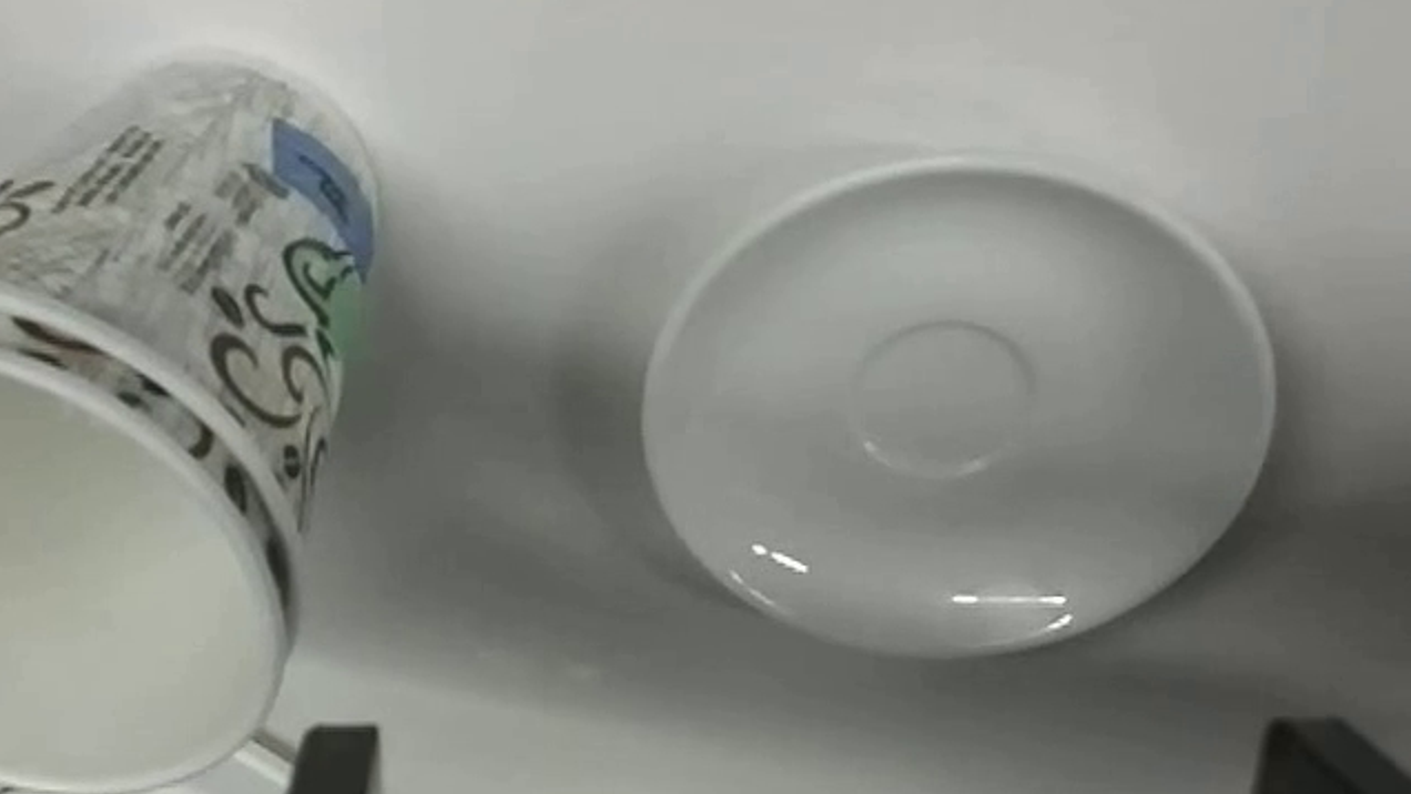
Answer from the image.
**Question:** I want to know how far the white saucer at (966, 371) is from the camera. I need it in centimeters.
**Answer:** Approx. 32.8 cm

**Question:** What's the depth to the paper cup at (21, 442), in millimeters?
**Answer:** Approx. 227 mm

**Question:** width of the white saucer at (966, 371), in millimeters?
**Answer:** Approx. 119 mm

